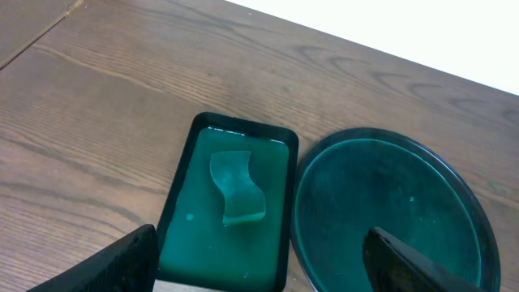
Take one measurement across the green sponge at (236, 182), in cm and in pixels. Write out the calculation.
Actual size ≈ 11.9 cm
Edge pixels: (229, 151), (246, 221)
Apparent size = √((246 − 229)² + (221 − 151)²) = 72 px
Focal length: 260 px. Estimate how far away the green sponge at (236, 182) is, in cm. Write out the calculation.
Depth = focal length × actual size / apparent size = 260 × 11.9 / 72 = 43.0 cm
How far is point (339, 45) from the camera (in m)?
0.672
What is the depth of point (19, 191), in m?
0.397
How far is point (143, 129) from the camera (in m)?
0.480
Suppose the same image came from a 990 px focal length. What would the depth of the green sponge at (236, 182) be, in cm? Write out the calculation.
Depth = focal length × actual size / apparent size = 990 × 11.9 / 72 = 163.6 cm
